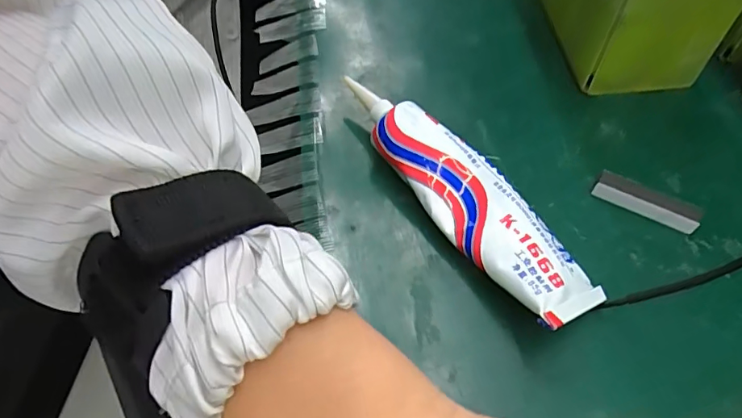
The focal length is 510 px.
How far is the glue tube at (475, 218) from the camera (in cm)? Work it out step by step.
Opposite edges: (347, 76), (571, 321)
True size ≈ 16.6 cm
Size in the image = √((571 - 347)² + (321 - 76)²) = 332 px
Depth = focal length × true size / size in the image = 510 × 16.6 / 332 = 25.5 cm
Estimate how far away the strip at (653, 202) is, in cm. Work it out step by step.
Opposite edges: (596, 181), (700, 224)
True size ≈ 5.8 cm
Size in the image = √((700 - 596)² + (224 - 181)²) = 113 px
Depth = focal length × true size / size in the image = 510 × 5.8 / 113 = 26.2 cm
